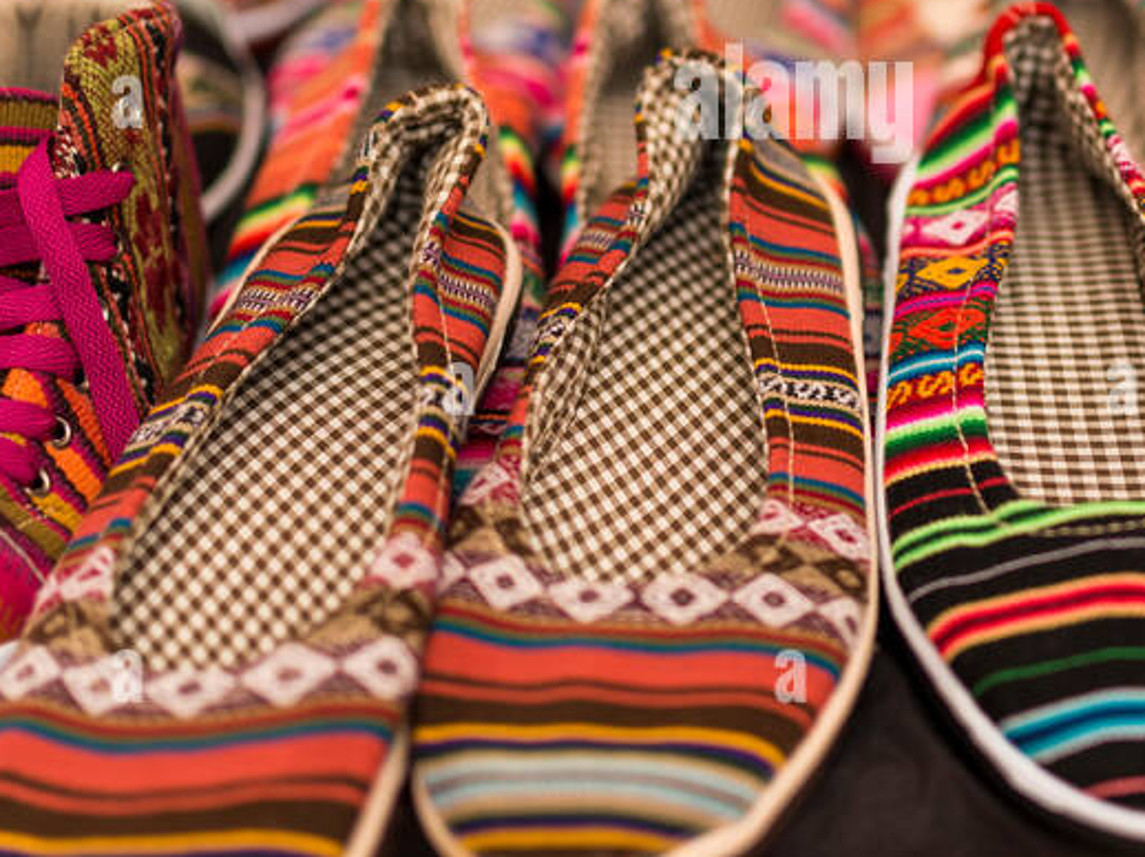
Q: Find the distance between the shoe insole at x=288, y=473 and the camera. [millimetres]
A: 471
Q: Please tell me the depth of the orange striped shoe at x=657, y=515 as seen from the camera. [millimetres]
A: 477
